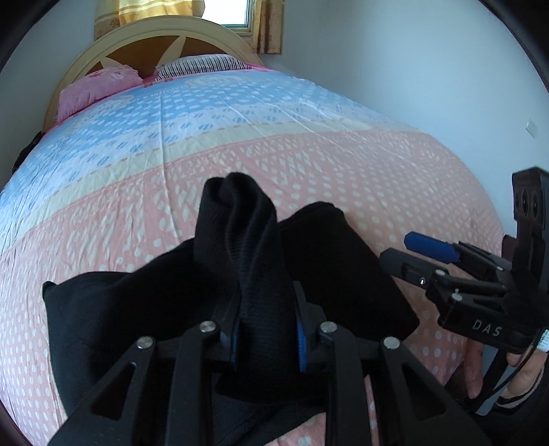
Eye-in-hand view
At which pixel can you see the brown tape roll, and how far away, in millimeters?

not found

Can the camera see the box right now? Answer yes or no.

no

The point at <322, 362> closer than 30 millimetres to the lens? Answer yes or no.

no

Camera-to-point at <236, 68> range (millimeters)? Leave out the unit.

1051

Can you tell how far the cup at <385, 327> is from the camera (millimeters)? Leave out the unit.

no cup visible

